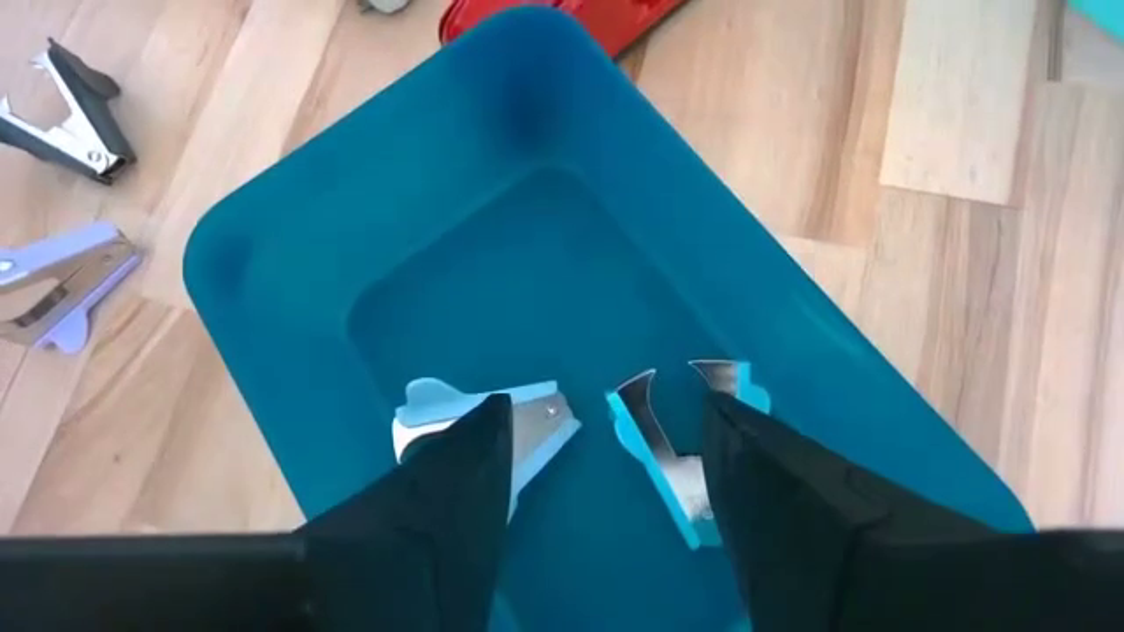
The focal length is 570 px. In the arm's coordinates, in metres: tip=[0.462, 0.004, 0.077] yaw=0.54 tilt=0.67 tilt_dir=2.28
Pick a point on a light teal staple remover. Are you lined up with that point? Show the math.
Light teal staple remover: pixel (673, 467)
Spot straight below the gripper: (623, 446)
Error right in the image: about 0.015 m
Error up in the image: about -0.007 m
Image right, in the arm's axes = (cos(yaw), sin(yaw)) = (cos(0.54), sin(0.54)) = (0.858, 0.514)
Image up, in the arm's axes = (-sin(yaw), cos(yaw)) = (-0.514, 0.858)
Move = error right * image right + error up * image up = 0.015 * (0.858, 0.514) + (-0.007) * (-0.514, 0.858) = (0.016, 0.002) m
Target = tip + move = (0.462, 0.004) + (0.016, 0.002) = (0.478, 0.006) m
Length of the move = sqrt(0.016^2 + 0.002^2) = 0.016 m
Lined up (within 0.02 m)? 0.016 < 0.02, so yes
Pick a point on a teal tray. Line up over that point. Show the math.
Teal tray: pixel (497, 239)
Spot straight below the gripper: (623, 446)
Error right in the image: about -0.044 m
Error up in the image: about 0.076 m
Image right, in the arm's axes = (cos(yaw), sin(yaw)) = (cos(0.54), sin(0.54)) = (0.858, 0.514)
Image up, in the arm's axes = (-sin(yaw), cos(yaw)) = (-0.514, 0.858)
Move = error right * image right + error up * image up = -0.044 * (0.858, 0.514) + 0.076 * (-0.514, 0.858) = (-0.077, 0.043) m
Target = tip + move = (0.462, 0.004) + (-0.077, 0.043) = (0.385, 0.047) m
Length of the move = sqrt((-0.077)^2 + 0.043^2) = 0.088 m
Lined up already (within 0.02 m)? 0.088 >= 0.02, so no
